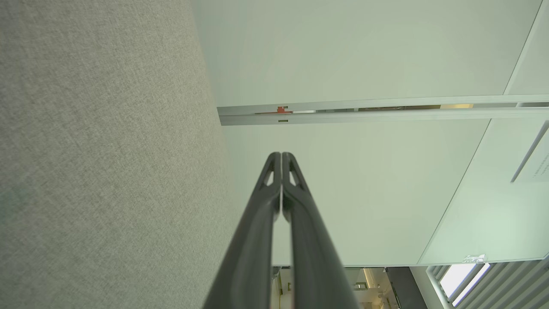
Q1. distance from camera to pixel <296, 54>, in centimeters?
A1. 63.0 centimeters

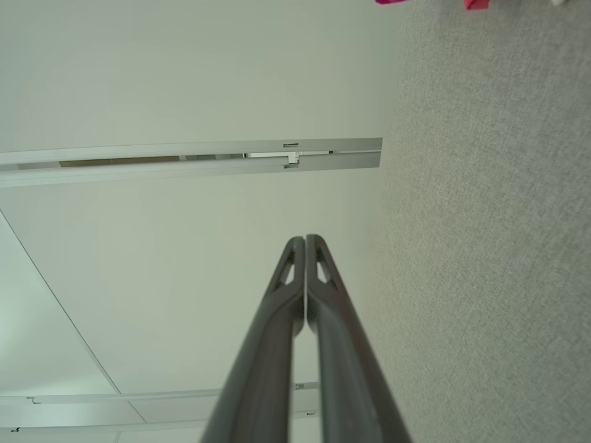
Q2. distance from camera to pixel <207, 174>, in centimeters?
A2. 74.5 centimeters

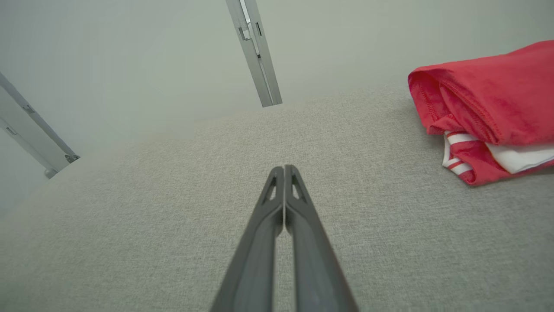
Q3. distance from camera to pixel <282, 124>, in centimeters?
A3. 35.0 centimeters

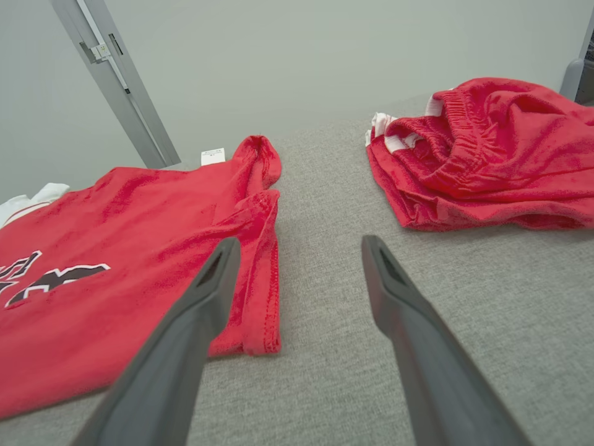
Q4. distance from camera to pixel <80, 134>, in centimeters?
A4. 59.5 centimeters

